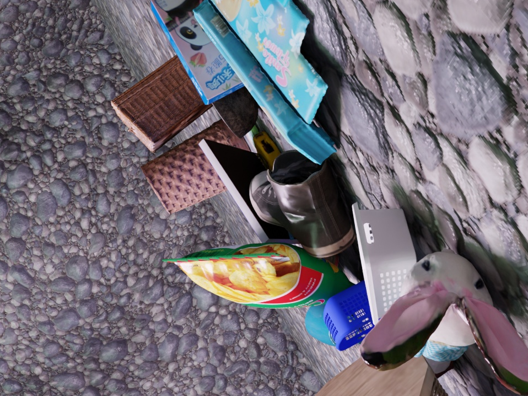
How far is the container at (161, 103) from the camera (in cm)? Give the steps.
Endpoints: (129, 129), (193, 84)
Real size ~ 16.3 cm
Size in the image = sqrt((193 - 129)**2 + (129 - 84)**2) = 78 px
Focal length ~ 510 px
Depth = focal length * real size / size in the image = 510 * 16.3 / 78 = 106.6 cm
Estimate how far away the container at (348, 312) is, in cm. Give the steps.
Endpoints: (337, 293), (360, 342)
Real size ~ 7.9 cm
Size in the image = sqrt((360 - 337)**2 + (342 - 293)**2) = 54 px
Depth = focal length * real size / size in the image = 510 * 7.9 / 54 = 74.6 cm
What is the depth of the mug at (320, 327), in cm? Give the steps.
Endpoints: (318, 305), (330, 346)
Real size ~ 8.5 cm
Size in the image = sqrt((330 - 318)**2 + (346 - 305)**2) = 43 px
Depth = focal length * real size / size in the image = 510 * 8.5 / 43 = 100.8 cm
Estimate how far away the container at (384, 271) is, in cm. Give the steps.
Endpoints: (354, 203), (377, 323)
Real size ~ 12.7 cm
Size in the image = sqrt((377 - 354)**2 + (323 - 203)**2) = 122 px
Depth = focal length * real size / size in the image = 510 * 12.7 / 122 = 53.1 cm
